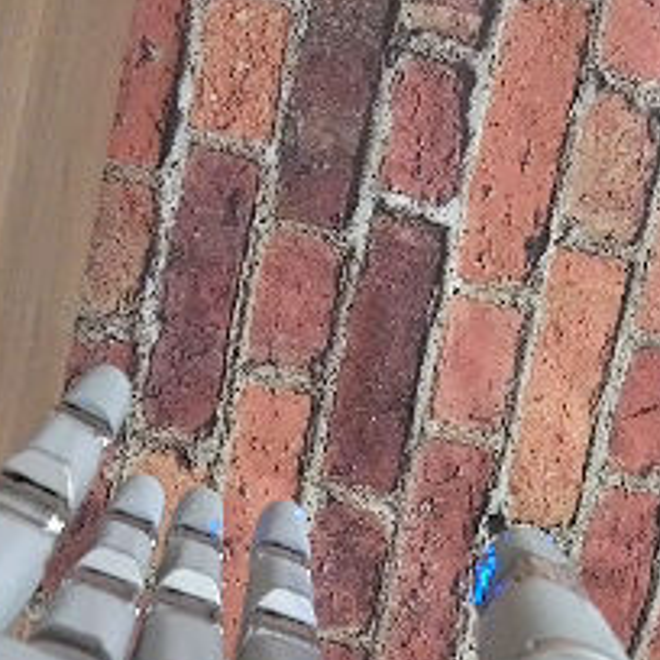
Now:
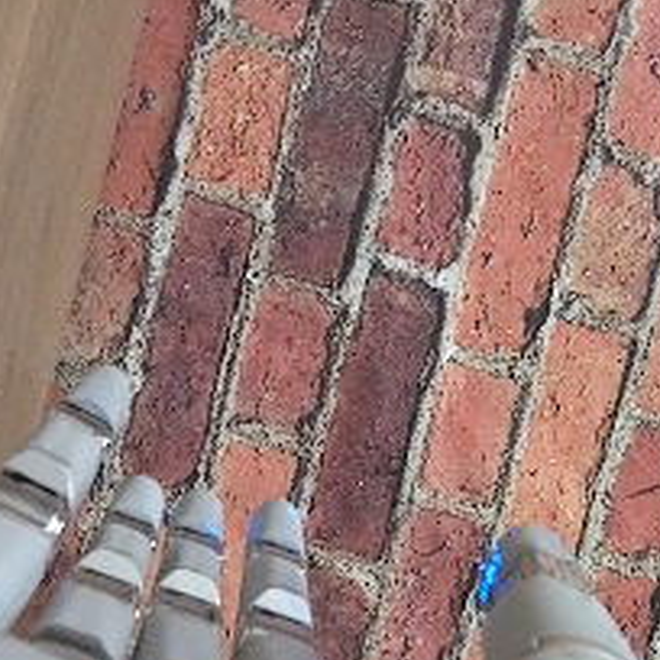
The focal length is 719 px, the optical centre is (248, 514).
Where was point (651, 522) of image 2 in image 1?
[654, 439]
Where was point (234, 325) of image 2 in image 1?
[244, 271]
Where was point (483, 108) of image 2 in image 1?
[477, 41]
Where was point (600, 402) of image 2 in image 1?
[601, 326]
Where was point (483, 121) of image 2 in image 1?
[478, 54]
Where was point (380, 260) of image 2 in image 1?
[383, 199]
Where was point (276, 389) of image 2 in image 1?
[288, 332]
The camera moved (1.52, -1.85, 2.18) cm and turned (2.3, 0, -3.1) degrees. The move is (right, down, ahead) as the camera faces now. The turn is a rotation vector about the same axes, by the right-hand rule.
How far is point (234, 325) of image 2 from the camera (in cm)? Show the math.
In image 1: (244, 271)
Lens distortion: small, but non-square pixels can throw off triangulation
Estimated depth ≈ 49.5 cm
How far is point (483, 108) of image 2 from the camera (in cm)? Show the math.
In image 1: (477, 41)
Lens distortion: small, but non-square pixels can throw off triangulation
Estimated depth ≈ 49.1 cm
